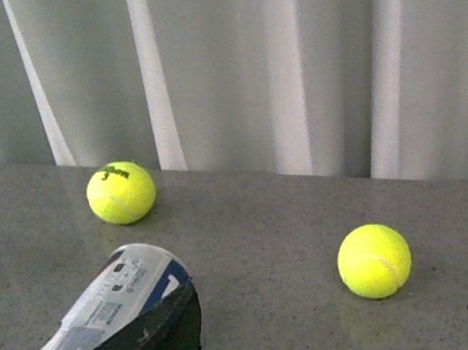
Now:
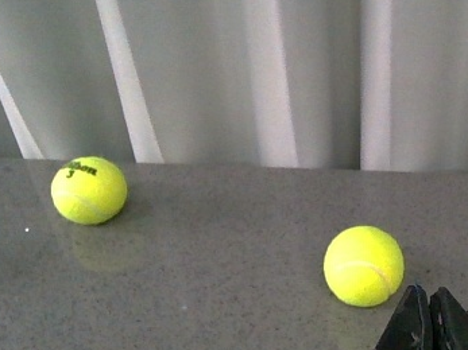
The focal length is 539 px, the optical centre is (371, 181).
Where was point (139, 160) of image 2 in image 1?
[164, 168]
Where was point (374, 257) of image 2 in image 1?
[384, 251]
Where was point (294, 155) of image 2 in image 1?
[309, 164]
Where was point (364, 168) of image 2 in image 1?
[374, 177]
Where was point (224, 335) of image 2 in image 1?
[246, 322]
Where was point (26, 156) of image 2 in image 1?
[59, 164]
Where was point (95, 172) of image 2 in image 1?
[127, 176]
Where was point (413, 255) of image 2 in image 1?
[420, 254]
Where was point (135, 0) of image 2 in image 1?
[167, 19]
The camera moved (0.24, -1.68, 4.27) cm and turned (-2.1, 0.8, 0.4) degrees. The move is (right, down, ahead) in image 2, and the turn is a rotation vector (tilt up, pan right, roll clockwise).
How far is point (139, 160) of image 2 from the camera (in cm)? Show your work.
Same point in image 1: (164, 168)
Lens distortion: small
Corrected for the turn = (164, 168) rotated by (2.1, -0.8, -0.4) degrees = (155, 150)
Shift in x = 155 − 139 = 16 px
Pixels from centre = 155 − 371 = -216 px
Depth = (focal length × move right − pixels from centre × move ahead) ÷ shift = (539 × 0.24 − (-216) × 4.27) ÷ 16 = (129.36 − (-922.32)) ÷ 16 = 1051.68 ÷ 16 = 65.7 cm
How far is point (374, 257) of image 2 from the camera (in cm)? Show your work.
Same point in image 1: (384, 251)
Lens distortion: small
Corrected for the turn = (384, 251) rotated by (2.1, -0.8, -0.4) degrees = (377, 231)
Shift in y = 231 − 257 = -26 px
Pixels from centre = 231 − 181 = 50 px
Depth = (focal length × move down − pixels from centre × move ahead) ÷ shift = (539 × (-1.68) − 50 × 4.27) ÷ (-26) = (-905.52 − 213.5) ÷ (-26) = -1119.02 ÷ (-26) = 43.0 cm
